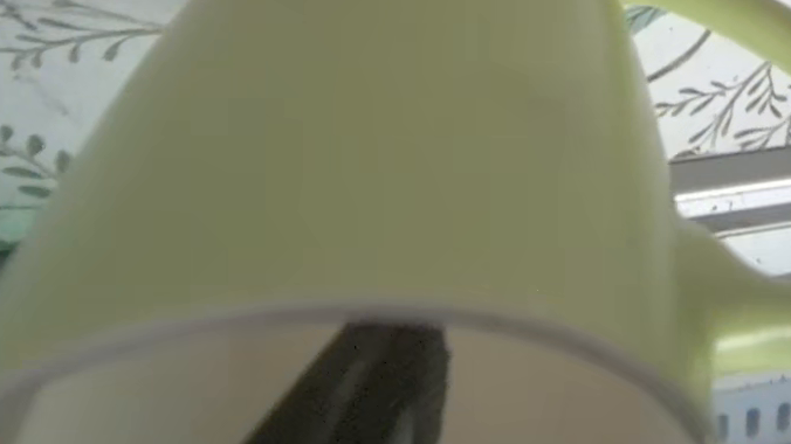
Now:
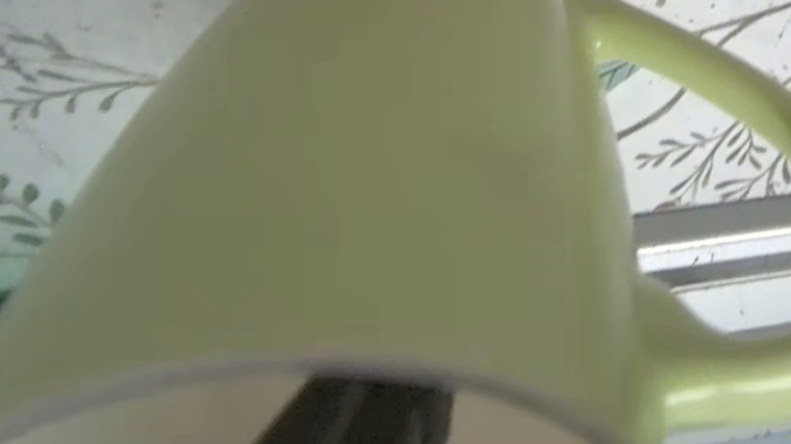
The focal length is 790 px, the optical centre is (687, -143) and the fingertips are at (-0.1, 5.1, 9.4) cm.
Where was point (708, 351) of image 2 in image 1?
[758, 295]
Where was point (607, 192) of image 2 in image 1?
[642, 137]
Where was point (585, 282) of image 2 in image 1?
[625, 227]
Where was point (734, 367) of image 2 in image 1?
[785, 311]
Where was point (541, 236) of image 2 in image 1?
[577, 182]
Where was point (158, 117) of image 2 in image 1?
[170, 63]
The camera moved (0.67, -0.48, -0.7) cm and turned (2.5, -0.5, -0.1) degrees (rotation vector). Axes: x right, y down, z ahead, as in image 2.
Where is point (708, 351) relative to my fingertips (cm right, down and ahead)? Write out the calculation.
In image 1: (758, 295)
Lens distortion: small
Without the rotation = (758, 295) rotated by (-2.5, 0.5, 0.1) degrees = (766, 342)
Parallax in x = 766 - 708 = 58 px
Pixels from centre = 766 - 687 = 79 px
Depth = (focal length * move right - pixels from centre * move ahead) / parallax = (790 * 0.67 - 79 * (-0.7)) / 58 = (529.3 - (-55.3)) / 58 = 584.6 / 58 = 10.1 cm
Right of the camera ≈ 0.3 cm
Down from the camera ≈ 5.9 cm
Offset = (right, down, depth) - fingertips = (0.3, 5.9, 10.1) - (-0.1, 5.1, 9.4) = (0.4, 0.8, 0.7) cm
Between the fingers? maybe
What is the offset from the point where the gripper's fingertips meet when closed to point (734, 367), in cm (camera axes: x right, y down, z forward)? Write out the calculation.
In image 1: (785, 311)
Lens distortion: small
Without the rotation = (785, 311) rotated by (-2.5, 0.5, 0.1) degrees = (794, 359)
Parallax in x = 794 - 734 = 60 px
Pixels from centre = 794 - 687 = 107 px
Depth = (focal length * move right - pixels from centre * move ahead) / parallax = (790 * 0.67 - 107 * (-0.7)) / 60 = (529.3 - (-74.9)) / 60 = 604.2 / 60 = 10.1 cm
Right of the camera ≈ 0.6 cm
Down from the camera ≈ 6.1 cm
Offset = (right, down, depth) - fingertips = (0.6, 6.1, 10.1) - (-0.1, 5.1, 9.4) = (0.7, 1.0, 0.7) cm
Between the fingers? maybe
